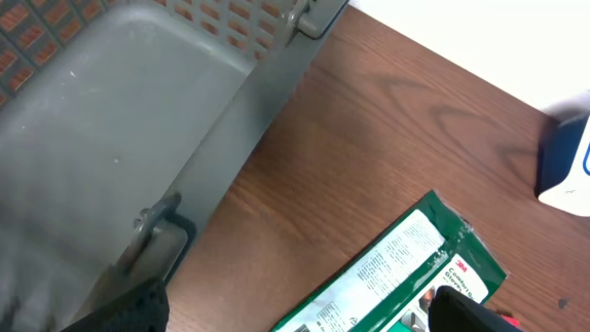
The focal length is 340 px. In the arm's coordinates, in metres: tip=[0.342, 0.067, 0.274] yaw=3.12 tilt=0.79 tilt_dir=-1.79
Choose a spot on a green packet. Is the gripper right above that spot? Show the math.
Green packet: pixel (357, 328)
Going straight down, the gripper lands at: (241, 295)
Offset right in the image: about 0.124 m
Offset up in the image: about -0.033 m
Image right, in the arm's axes = (cos(yaw), sin(yaw)) = (cos(3.12), sin(3.12)) = (-1.000, 0.022)
Image up, in the arm's axes = (-sin(yaw), cos(yaw)) = (-0.022, -1.000)
Move = offset right * image right + offset up * image up = 0.124 * (-1.000, 0.022) + (-0.033) * (-0.022, -1.000) = (-0.123, 0.036) m
New position = tip + move = (0.342, 0.067) + (-0.123, 0.036) = (0.219, 0.103) m
Distance to move = sqrt((-0.123)^2 + 0.036^2) = 0.128 m
Lined up (within 0.02 m)? 0.128 >= 0.02, so no
